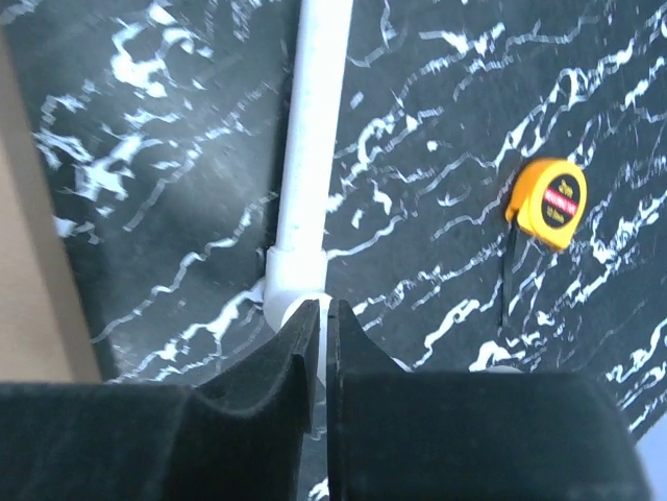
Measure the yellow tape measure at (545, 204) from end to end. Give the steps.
Real size ≈ 5.7 cm
Edges: (532, 235), (566, 160)
Apparent size = √((566 - 532)² + (235 - 160)²) = 82 px
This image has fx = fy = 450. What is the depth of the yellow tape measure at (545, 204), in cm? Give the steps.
Depth = focal length × real size / apparent size = 450 × 5.7 / 82 = 31.3 cm
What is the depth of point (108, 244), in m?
0.225
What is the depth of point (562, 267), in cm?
36.7
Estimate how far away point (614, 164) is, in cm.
36.5
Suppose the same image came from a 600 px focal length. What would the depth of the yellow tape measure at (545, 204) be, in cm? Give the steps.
Depth = focal length × real size / apparent size = 600 × 5.7 / 82 = 41.7 cm
